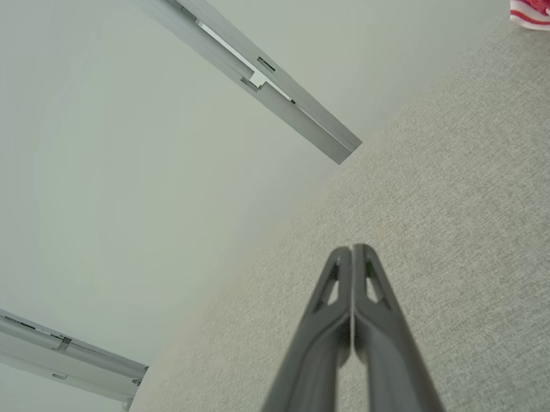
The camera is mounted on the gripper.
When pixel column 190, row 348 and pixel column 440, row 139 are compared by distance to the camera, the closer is pixel column 440, row 139.
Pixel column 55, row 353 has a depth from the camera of forty-nine inches.
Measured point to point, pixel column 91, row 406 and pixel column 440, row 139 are fifty-two inches apart.
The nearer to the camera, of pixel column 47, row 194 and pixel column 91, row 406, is pixel column 47, row 194.
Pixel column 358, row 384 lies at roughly eight inches from the camera.
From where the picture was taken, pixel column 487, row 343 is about six inches away.
